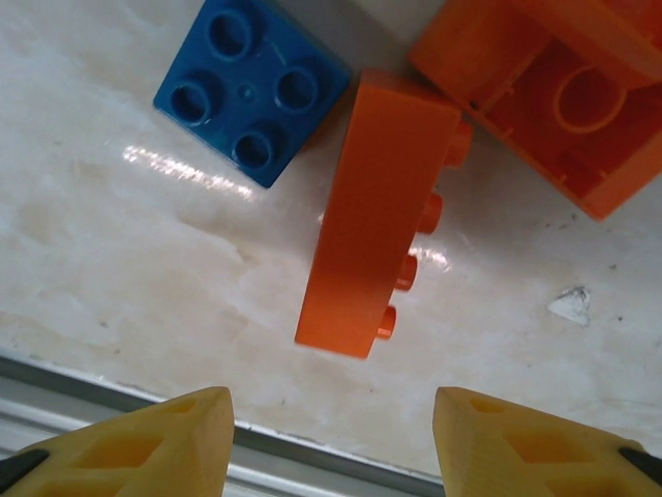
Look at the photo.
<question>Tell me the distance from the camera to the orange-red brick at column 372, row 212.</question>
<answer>Seen from the camera, the orange-red brick at column 372, row 212 lies at a depth of 8.3 cm.</answer>
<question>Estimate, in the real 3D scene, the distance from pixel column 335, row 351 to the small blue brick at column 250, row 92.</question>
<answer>The 3D distance between pixel column 335, row 351 and the small blue brick at column 250, row 92 comes to 6.4 cm.</answer>
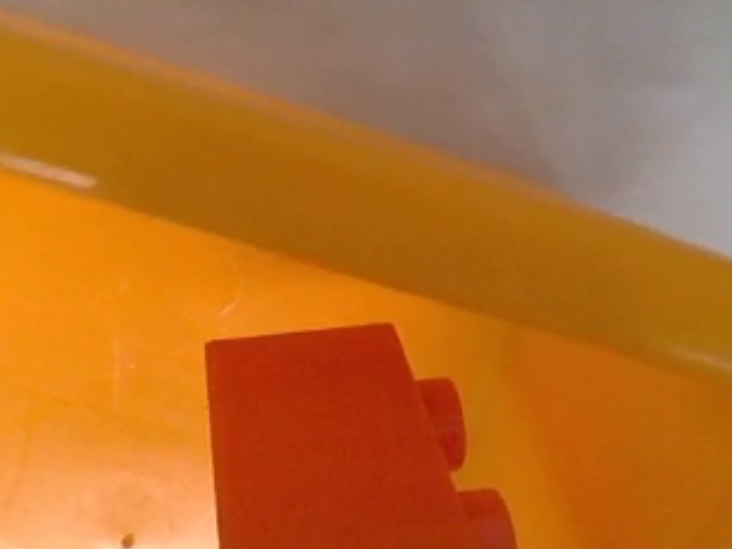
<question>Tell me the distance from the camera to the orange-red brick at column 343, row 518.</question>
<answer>Seen from the camera, the orange-red brick at column 343, row 518 lies at a depth of 7.4 cm.</answer>
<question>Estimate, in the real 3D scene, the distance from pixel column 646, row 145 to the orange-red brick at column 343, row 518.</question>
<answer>The 3D distance between pixel column 646, row 145 and the orange-red brick at column 343, row 518 comes to 9.6 cm.</answer>
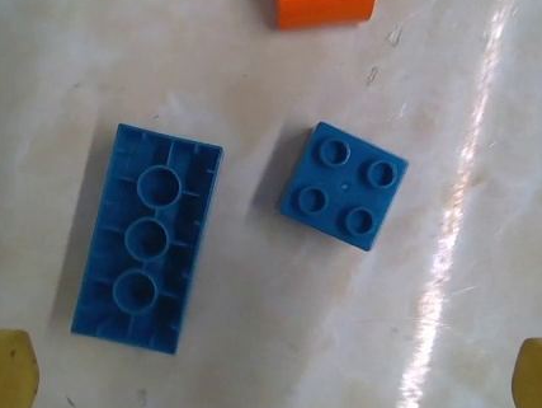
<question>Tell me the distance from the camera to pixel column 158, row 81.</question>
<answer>Seen from the camera, pixel column 158, row 81 lies at a depth of 17.0 cm.</answer>
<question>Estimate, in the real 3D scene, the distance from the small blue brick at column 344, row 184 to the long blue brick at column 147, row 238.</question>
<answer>The 3D distance between the small blue brick at column 344, row 184 and the long blue brick at column 147, row 238 comes to 6.3 cm.</answer>
